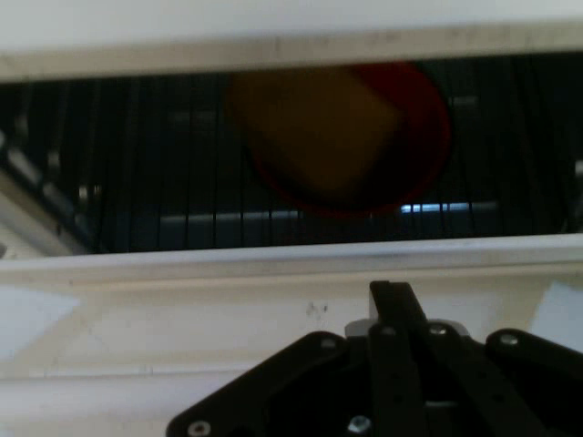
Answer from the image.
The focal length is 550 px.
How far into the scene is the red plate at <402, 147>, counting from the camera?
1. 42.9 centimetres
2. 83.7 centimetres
1
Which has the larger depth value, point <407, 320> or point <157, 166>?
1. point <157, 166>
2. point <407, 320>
1
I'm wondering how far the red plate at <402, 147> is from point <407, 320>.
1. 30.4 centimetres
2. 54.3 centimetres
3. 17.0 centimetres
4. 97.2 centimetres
1
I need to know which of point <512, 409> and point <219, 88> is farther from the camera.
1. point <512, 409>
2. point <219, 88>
2
